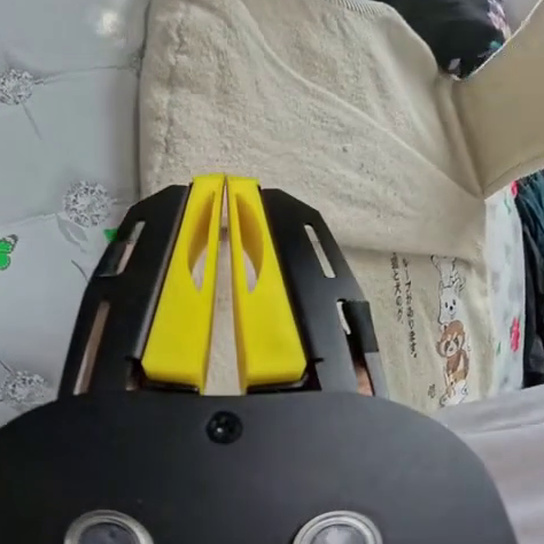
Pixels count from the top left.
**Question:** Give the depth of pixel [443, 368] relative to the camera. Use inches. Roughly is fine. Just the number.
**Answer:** 17

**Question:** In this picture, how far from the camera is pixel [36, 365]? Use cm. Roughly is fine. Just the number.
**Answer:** 19

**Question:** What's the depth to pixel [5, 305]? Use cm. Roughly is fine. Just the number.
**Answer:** 18

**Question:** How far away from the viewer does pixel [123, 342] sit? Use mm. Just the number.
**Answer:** 69

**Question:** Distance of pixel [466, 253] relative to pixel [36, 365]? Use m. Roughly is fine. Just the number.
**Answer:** 0.55

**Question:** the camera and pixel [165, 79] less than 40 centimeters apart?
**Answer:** Yes

